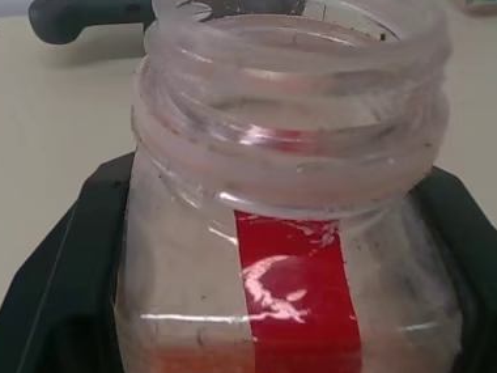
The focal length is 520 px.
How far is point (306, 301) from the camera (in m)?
0.06
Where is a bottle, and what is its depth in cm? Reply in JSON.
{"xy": [287, 301], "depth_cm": 6.2}
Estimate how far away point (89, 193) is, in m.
0.07
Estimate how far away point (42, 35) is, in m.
0.40
